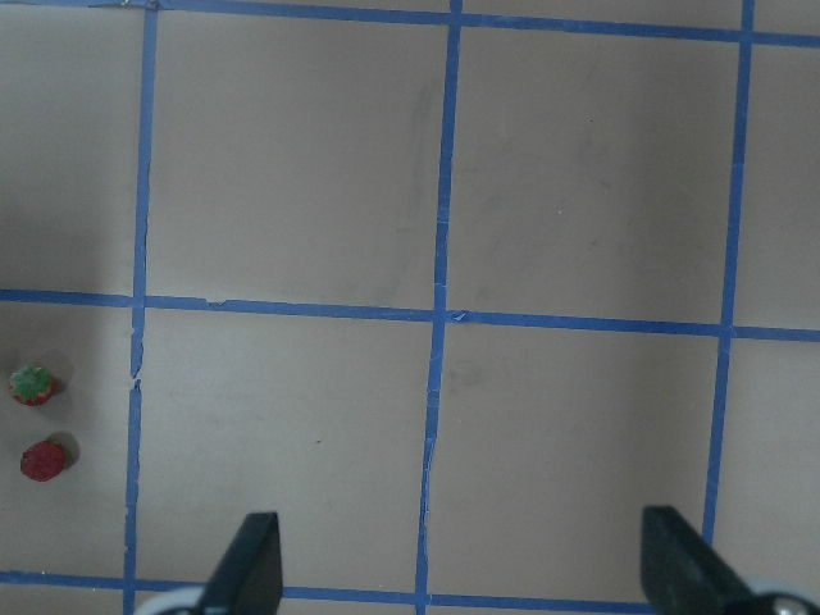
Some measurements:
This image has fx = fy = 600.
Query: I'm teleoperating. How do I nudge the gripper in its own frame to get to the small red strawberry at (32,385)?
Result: Left by 309 millimeters; down by 31 millimeters; forward by 293 millimeters
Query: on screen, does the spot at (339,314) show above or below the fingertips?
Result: Above
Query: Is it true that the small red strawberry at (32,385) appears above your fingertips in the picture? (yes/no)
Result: Yes
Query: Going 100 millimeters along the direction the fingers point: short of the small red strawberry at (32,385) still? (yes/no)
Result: Yes
